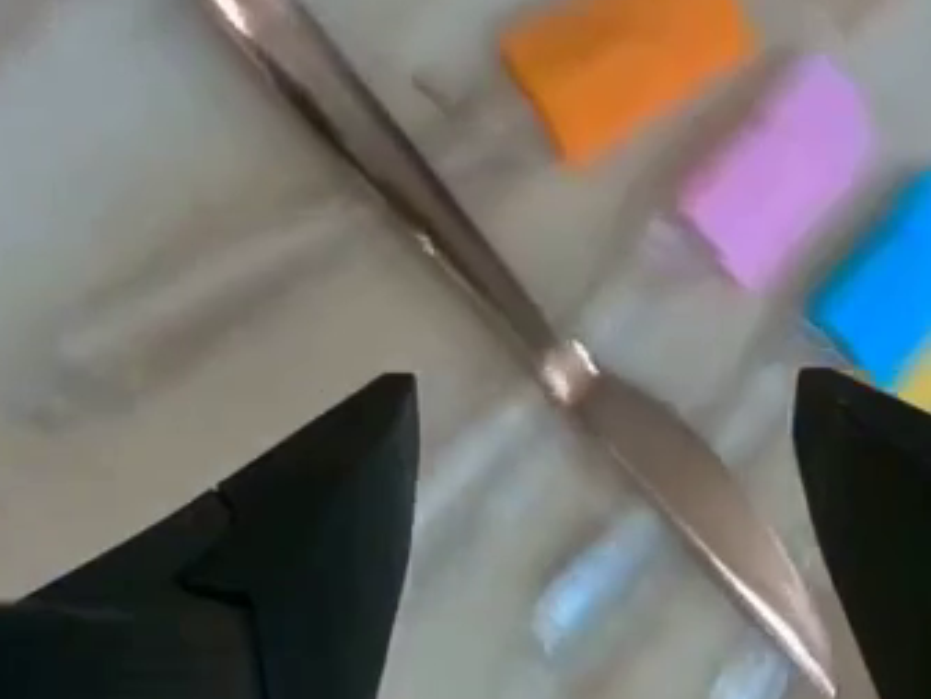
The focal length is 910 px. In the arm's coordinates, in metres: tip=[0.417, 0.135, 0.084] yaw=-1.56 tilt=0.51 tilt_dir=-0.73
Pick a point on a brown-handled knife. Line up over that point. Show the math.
Brown-handled knife: pixel (669, 462)
Spot straight below the gripper: (438, 355)
Error right in the image: about 0.059 m
Error up in the image: about -0.028 m
Image right, in the arm's axes = (cos(yaw), sin(yaw)) = (cos(-1.56), sin(-1.56)) = (0.011, -1.000)
Image up, in the arm's axes = (-sin(yaw), cos(yaw)) = (1.000, 0.011)
Move = error right * image right + error up * image up = 0.059 * (0.011, -1.000) + (-0.028) * (1.000, 0.011) = (-0.027, -0.059) m
New position = tip + move = (0.417, 0.135) + (-0.027, -0.059) = (0.390, 0.076) m
Length of the move = sqrt((-0.027)^2 + (-0.059)^2) = 0.065 m
Lined up to begin with (within 0.02 m)? 0.065 >= 0.02, so no
